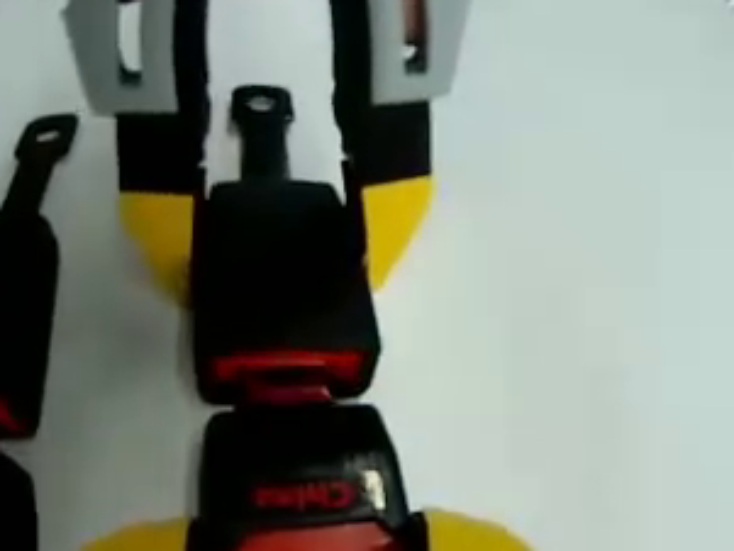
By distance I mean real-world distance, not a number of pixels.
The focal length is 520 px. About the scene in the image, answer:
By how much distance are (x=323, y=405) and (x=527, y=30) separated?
350 mm

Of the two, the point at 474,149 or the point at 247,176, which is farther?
the point at 474,149

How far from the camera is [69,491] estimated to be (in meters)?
0.121

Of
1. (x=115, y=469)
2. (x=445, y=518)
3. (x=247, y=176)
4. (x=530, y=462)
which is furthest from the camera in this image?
(x=247, y=176)

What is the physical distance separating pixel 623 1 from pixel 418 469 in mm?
598

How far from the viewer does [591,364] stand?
0.598 feet

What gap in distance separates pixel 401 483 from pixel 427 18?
0.366 feet

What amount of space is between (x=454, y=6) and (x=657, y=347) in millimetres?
160

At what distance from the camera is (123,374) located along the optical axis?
14.7 cm

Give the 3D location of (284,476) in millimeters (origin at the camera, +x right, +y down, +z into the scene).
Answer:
(-18, 45, 108)

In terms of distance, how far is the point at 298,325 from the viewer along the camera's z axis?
5.26 inches

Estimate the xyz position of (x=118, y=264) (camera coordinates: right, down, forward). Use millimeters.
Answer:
(-89, -4, 170)

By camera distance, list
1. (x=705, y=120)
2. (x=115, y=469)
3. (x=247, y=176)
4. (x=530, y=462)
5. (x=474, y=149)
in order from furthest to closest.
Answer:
(x=705, y=120)
(x=474, y=149)
(x=247, y=176)
(x=530, y=462)
(x=115, y=469)

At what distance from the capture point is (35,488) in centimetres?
11.9

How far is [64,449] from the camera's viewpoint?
0.128 metres

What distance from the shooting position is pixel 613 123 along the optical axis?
29.4 cm

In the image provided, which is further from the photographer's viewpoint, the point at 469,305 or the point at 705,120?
the point at 705,120

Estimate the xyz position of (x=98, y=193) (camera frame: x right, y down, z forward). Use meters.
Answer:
(-0.109, -0.034, 0.188)

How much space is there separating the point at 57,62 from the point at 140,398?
22.1cm

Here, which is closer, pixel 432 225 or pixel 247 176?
pixel 247 176

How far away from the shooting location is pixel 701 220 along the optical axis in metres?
0.256

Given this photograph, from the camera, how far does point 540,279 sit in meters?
0.203

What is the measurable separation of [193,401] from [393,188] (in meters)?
0.086
